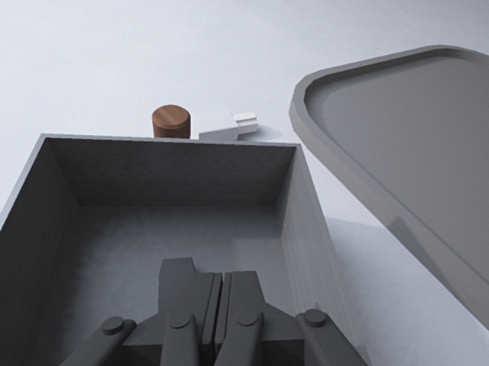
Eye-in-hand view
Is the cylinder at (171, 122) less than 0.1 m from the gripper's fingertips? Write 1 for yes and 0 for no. 1
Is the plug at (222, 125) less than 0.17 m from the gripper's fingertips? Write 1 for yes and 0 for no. 1
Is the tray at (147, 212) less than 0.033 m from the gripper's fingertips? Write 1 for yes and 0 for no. 0
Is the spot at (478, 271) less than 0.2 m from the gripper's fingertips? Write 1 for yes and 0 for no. 1
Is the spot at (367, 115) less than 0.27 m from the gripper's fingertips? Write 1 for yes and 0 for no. 1
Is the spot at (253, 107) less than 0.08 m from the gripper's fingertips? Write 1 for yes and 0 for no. 0
